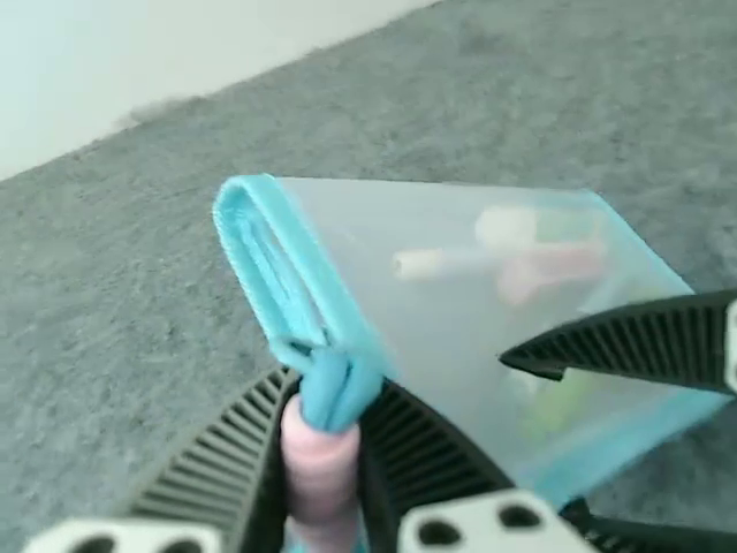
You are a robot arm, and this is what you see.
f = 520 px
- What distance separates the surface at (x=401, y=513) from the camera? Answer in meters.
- Around 0.08 m.
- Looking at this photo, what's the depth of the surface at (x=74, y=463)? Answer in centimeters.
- I'd estimate 25 cm.
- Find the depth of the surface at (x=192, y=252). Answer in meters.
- Looks like 0.32 m.
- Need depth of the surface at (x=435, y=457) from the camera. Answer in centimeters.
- That's 9 cm.
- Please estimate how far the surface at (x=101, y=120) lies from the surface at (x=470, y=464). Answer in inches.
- Around 17 in.
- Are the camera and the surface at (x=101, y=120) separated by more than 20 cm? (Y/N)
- Y
